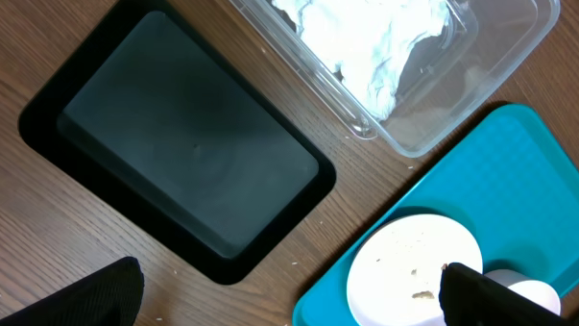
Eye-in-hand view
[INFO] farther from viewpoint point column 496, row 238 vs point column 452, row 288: Point column 496, row 238
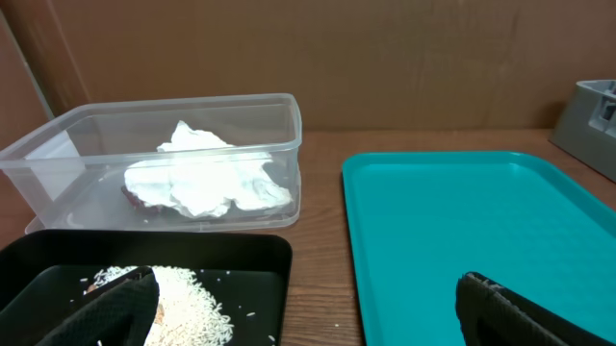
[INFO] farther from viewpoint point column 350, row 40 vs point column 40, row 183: Point column 350, row 40
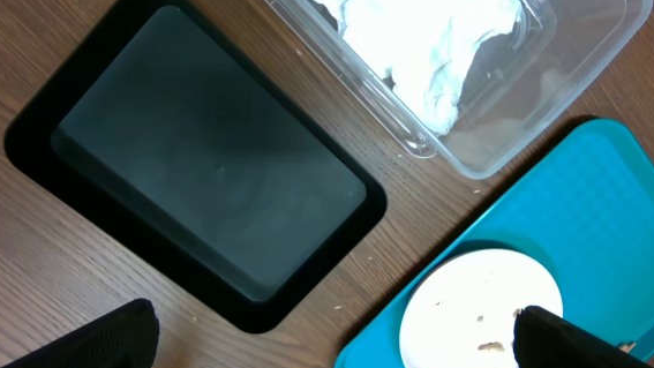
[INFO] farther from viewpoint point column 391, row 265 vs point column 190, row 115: Point column 391, row 265
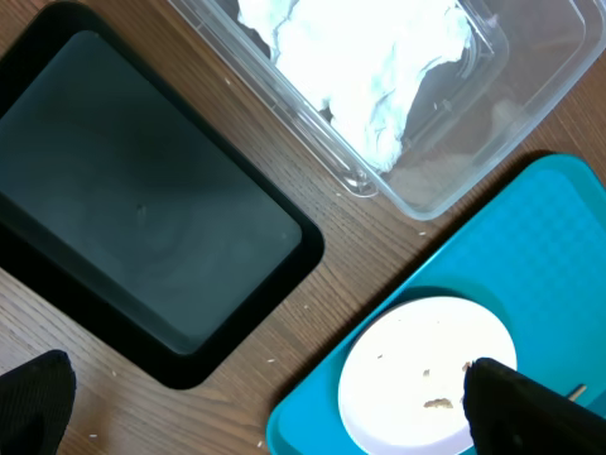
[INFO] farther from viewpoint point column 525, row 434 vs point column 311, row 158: Point column 311, row 158
